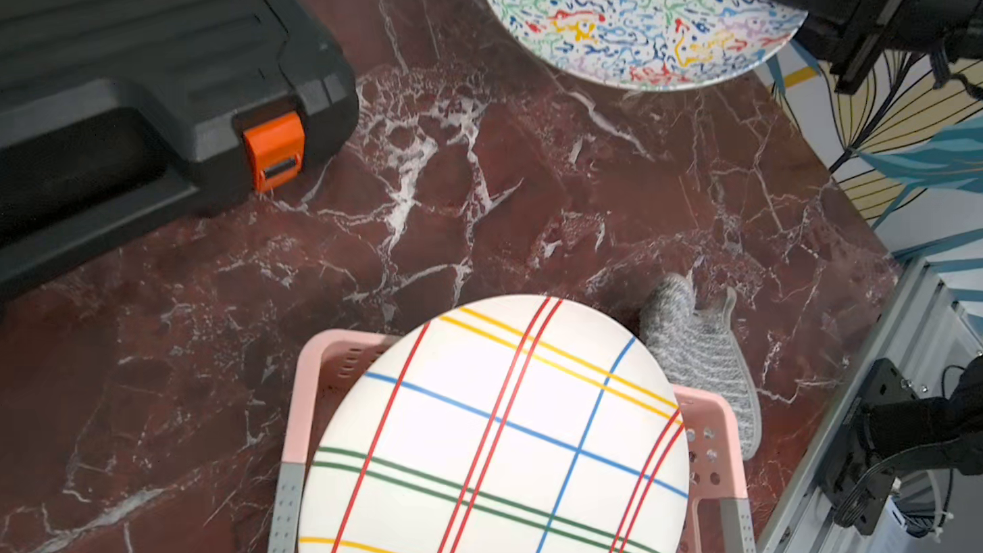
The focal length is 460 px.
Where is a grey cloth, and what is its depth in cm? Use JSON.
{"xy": [691, 343], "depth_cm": 39.8}
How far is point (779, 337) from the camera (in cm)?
48.6
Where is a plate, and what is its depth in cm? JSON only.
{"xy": [637, 10], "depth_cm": 37.5}
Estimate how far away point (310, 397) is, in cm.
22.7
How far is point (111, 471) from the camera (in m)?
0.261
